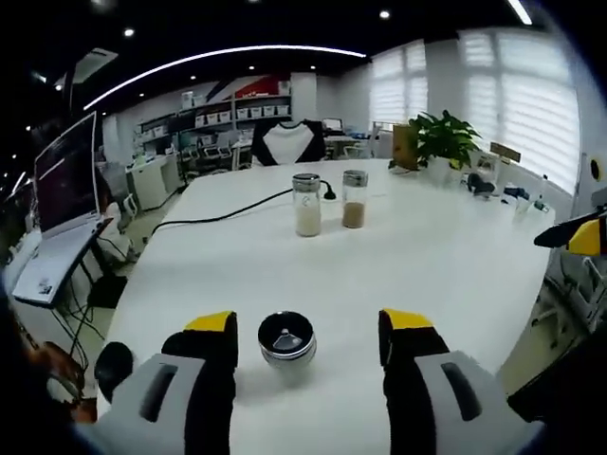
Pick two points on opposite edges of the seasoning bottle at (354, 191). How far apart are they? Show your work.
Actual size ~ 12.6 cm
Edges: (354, 228), (355, 171)
Size in pixels = sqrt((355 - 354)**2 + (228 - 171)**2) = 57 px
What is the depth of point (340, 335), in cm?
21.6
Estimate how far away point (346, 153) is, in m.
2.465
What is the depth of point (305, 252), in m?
0.368
